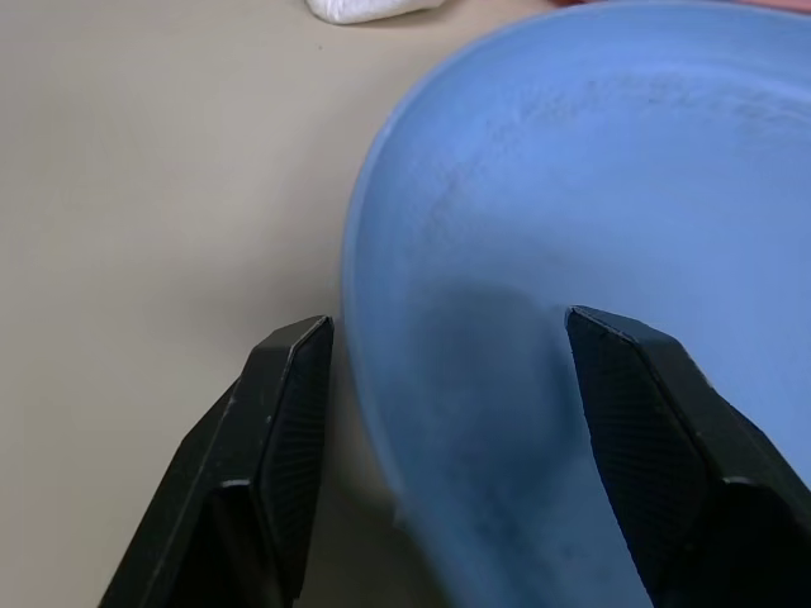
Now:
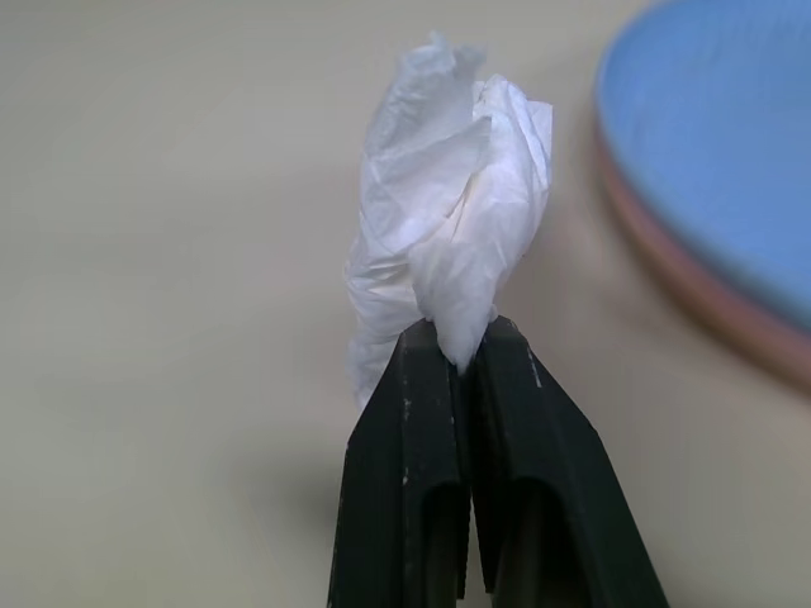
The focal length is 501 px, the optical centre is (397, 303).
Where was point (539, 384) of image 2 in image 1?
on the gripper
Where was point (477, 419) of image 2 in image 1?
on the gripper
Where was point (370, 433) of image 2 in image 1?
on the gripper
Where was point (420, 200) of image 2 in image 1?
out of view
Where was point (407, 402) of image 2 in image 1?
on the gripper
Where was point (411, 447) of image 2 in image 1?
on the gripper
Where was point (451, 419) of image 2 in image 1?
on the gripper
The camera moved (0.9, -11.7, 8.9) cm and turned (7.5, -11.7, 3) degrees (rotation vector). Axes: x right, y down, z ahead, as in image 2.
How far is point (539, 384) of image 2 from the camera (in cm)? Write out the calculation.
Same point in image 1: it moves with the camera, so can't triangulate
Estimated depth ≈ 6.9 cm
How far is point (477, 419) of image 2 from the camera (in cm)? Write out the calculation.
Same point in image 1: it moves with the camera, so can't triangulate
Estimated depth ≈ 7.0 cm
